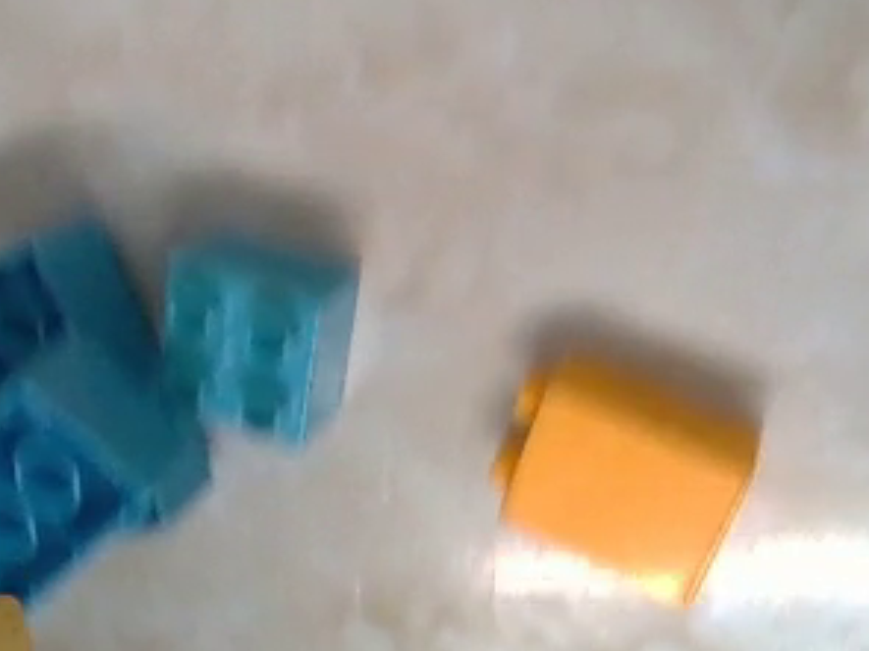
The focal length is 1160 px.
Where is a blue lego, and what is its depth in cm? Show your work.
Position in the image: (260, 319)
Opposite edges: (165, 324), (346, 352)
Span in pixels = √((346 − 165)² + (352 − 324)²) = 183 px
Real span ≈ 3.5 cm
Distance from the camera = focal length × real span / span in pixels = 1160 × 3.5 / 183 = 22.2 cm
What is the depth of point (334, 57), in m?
0.21
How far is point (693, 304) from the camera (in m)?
0.21
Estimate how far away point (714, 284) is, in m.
0.20
